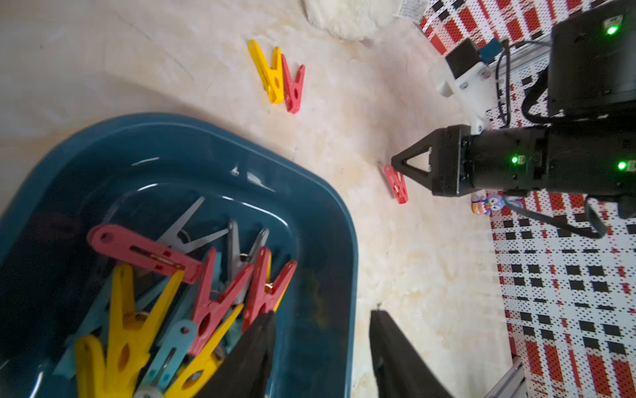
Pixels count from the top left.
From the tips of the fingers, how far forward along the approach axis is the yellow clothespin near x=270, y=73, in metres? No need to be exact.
0.17 m
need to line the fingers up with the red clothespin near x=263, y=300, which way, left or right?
Left
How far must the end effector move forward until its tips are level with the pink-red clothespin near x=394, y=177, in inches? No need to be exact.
9 in
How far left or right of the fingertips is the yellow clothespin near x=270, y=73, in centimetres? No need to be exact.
5 cm left
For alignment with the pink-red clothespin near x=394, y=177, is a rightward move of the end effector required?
Yep
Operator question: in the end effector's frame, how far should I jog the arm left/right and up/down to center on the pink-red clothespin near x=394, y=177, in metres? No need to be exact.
0.10 m right and 0.03 m down
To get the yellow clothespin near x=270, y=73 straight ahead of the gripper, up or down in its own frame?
Up
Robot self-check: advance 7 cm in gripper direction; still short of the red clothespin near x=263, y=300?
Nope
